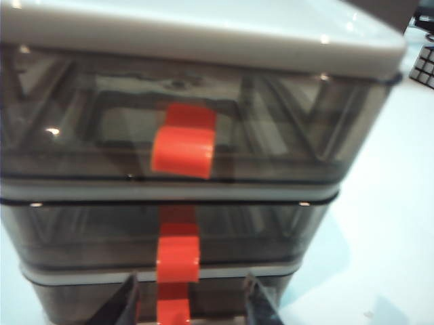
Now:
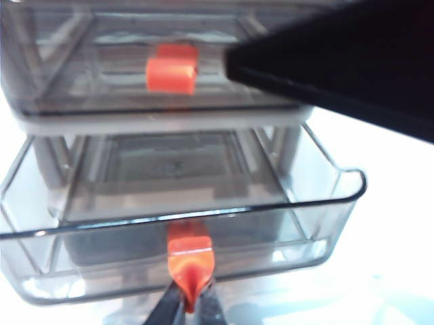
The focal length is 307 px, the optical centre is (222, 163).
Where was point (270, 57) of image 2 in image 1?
moved
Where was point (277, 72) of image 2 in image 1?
moved
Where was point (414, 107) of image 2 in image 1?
moved
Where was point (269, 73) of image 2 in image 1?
moved
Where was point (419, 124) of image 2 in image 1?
moved
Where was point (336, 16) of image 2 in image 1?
moved
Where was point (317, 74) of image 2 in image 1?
moved
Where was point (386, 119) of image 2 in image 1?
moved
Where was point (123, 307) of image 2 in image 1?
out of view
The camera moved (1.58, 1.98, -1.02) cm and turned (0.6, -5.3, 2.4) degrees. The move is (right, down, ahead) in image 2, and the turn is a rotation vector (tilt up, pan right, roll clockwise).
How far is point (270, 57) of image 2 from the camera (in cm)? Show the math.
Match in image 1: it moved, so can't triangulate
Depth by eye ≈ 10.7 cm
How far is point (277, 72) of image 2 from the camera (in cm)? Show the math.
Match in image 1: it moved, so can't triangulate
Depth by eye ≈ 10.5 cm
